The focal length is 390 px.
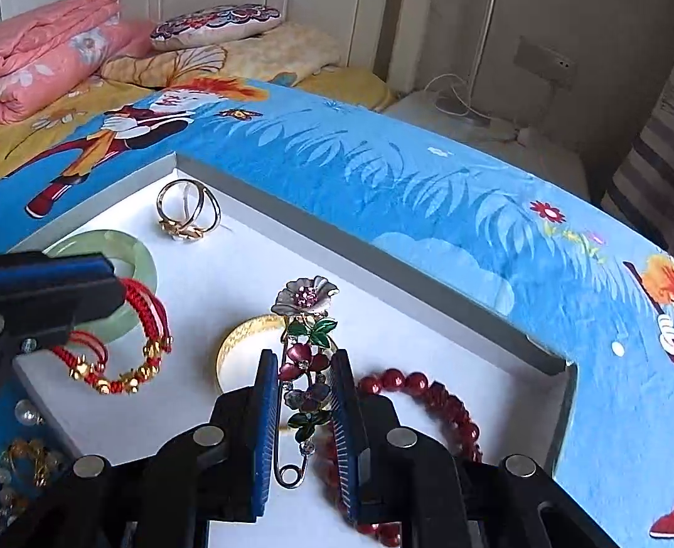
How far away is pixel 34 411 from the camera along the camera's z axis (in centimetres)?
13.2

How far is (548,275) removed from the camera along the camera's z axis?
268mm

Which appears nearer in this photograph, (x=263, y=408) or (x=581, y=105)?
(x=263, y=408)

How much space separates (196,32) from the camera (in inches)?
30.69

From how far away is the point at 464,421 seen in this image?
0.535 feet

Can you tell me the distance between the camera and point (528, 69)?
841mm

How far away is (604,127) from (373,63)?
0.691 metres

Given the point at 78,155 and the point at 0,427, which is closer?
the point at 0,427

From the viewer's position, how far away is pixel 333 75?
3.128 feet

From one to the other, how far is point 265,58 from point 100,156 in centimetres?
66.8

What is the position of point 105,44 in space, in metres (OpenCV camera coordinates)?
(-0.676, -0.694, 0.857)

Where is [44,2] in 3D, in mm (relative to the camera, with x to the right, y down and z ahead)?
(-1530, -1480, 1240)

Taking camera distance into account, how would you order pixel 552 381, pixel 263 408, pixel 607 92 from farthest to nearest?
pixel 607 92
pixel 552 381
pixel 263 408

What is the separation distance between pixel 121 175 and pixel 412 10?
932mm

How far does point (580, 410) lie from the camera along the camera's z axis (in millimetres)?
188

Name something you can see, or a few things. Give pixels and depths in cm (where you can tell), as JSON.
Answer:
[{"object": "folded pink quilt", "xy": [28, 54], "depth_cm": 63.3}, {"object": "gold bangle", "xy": [237, 337]}, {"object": "red cord bracelet", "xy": [122, 366]}, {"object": "flower brooch", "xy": [307, 306], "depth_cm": 13.6}, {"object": "dark red bead bracelet", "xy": [428, 393]}, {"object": "jade bangle", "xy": [134, 256]}]

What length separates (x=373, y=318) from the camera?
21.3cm

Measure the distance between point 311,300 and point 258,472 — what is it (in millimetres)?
73
